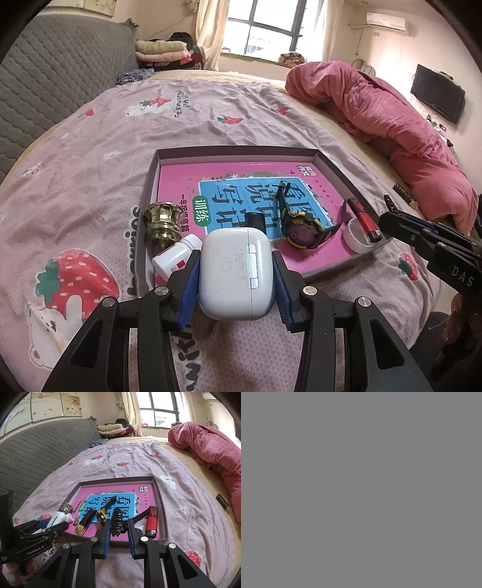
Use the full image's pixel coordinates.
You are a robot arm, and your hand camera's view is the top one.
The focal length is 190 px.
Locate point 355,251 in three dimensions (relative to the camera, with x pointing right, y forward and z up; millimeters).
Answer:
(153, 201, -57)

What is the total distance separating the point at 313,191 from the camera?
28.5 centimetres

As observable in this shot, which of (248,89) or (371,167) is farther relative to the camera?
(248,89)

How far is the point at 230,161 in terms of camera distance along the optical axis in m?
0.308

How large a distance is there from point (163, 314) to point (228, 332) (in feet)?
0.327

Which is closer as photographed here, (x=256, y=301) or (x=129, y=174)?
(x=256, y=301)

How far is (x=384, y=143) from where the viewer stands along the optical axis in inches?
21.35

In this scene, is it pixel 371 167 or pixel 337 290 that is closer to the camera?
pixel 337 290

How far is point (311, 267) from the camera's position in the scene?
0.613ft

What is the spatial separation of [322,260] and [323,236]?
0.110 ft

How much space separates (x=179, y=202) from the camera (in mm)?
230

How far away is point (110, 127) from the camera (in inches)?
13.92

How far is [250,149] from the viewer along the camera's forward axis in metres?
0.306

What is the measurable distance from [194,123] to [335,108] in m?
0.741

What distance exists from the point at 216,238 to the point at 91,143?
391mm

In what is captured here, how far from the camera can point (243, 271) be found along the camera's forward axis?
9.6 cm

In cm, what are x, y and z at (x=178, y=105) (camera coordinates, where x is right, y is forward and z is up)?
(-18.5, 49.2, 31.4)
